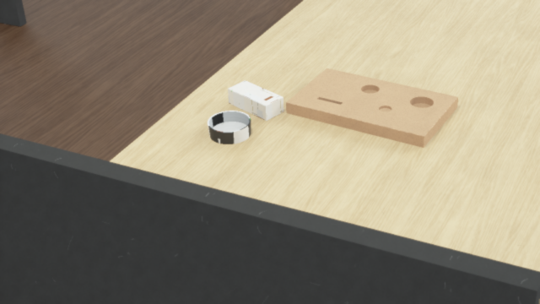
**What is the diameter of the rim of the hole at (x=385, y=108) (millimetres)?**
Approx. 18mm

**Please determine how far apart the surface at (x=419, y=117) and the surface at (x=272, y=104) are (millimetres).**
Approx. 198mm

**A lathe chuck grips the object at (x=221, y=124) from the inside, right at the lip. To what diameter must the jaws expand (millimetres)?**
Approx. 54mm

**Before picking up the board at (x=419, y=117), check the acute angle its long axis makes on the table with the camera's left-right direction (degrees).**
Approx. 31°

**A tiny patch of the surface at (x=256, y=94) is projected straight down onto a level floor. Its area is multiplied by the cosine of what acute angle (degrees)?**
Approx. 0°

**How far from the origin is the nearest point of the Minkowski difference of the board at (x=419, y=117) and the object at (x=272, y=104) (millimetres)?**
Approx. 4mm

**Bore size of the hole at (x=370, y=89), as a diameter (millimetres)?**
Approx. 26mm

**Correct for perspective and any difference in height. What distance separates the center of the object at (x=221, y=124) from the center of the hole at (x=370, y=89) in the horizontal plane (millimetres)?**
Approx. 210mm

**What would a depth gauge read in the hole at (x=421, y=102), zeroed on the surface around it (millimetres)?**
Approx. 10mm

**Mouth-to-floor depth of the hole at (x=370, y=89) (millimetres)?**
Approx. 8mm

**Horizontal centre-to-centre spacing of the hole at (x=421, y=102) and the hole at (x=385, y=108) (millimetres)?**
Approx. 53mm

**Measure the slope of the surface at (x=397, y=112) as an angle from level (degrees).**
Approx. 0°

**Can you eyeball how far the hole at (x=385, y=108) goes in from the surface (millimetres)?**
Approx. 4mm

